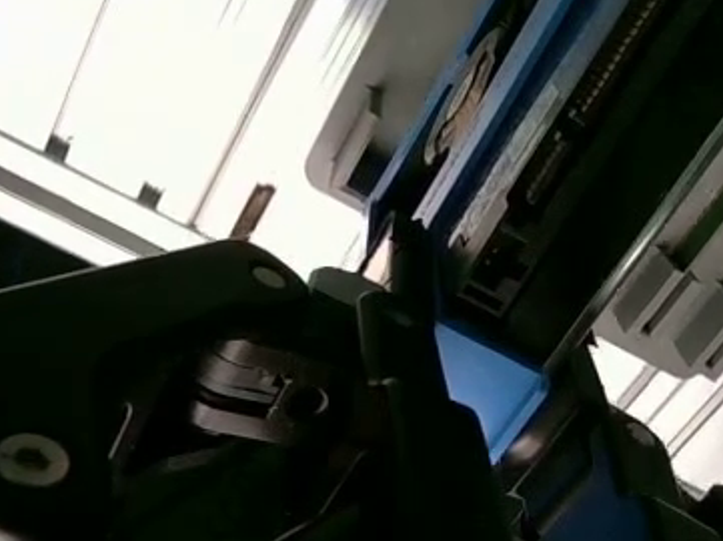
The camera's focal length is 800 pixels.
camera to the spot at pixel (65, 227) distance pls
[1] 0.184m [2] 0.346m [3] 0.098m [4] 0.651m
2
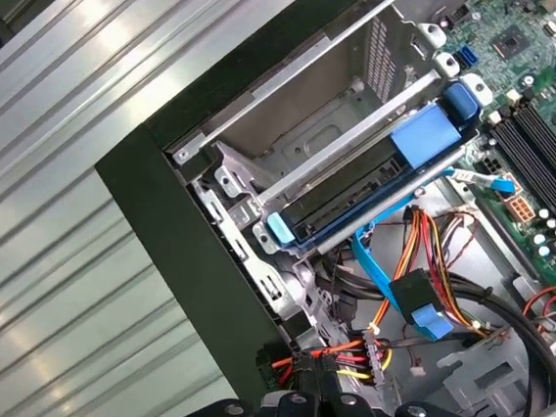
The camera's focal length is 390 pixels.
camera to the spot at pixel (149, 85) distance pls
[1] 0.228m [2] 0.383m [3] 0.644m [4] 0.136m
2
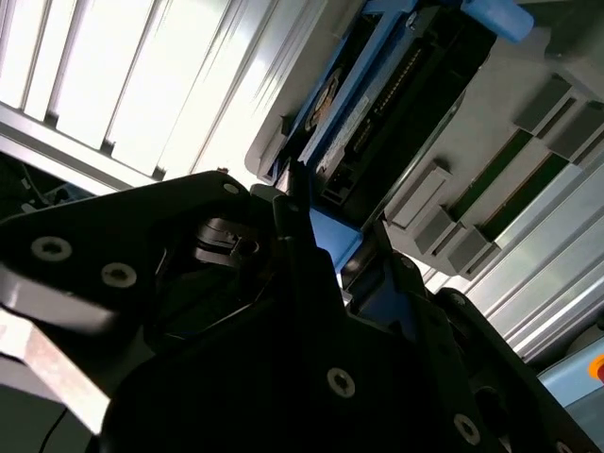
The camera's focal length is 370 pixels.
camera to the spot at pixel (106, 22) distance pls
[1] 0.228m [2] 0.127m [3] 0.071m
1
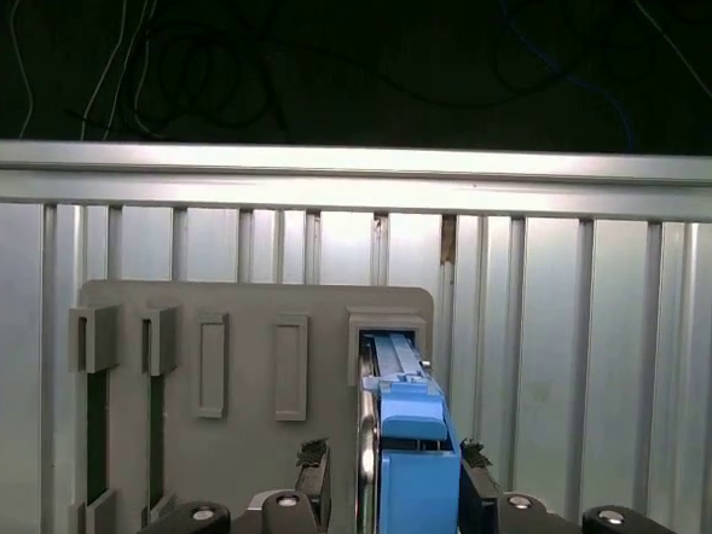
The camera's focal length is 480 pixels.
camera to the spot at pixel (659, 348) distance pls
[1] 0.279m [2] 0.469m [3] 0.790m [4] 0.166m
1
